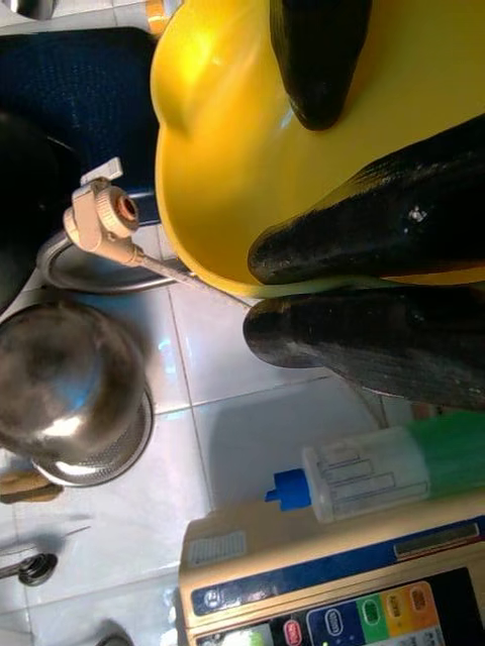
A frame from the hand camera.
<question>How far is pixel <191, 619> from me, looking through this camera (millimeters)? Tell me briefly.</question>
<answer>I'd say 310 mm.</answer>
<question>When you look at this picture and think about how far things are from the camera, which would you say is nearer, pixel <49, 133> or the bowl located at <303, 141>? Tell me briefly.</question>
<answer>The bowl located at <303, 141> is the nearer one.</answer>
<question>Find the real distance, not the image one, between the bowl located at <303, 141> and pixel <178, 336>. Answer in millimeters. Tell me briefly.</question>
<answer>Close to 391 mm.</answer>
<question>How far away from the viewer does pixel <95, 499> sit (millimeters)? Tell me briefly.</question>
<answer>Maybe 503 mm.</answer>
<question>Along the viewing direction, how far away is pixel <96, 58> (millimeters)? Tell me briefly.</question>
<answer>Estimated at 521 mm.</answer>
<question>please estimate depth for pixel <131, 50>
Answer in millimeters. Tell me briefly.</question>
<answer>534 mm, roughly.</answer>
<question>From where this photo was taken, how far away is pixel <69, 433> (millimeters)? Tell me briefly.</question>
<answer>398 mm.</answer>
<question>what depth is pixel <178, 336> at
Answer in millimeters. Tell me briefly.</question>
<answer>About 529 mm from the camera.</answer>
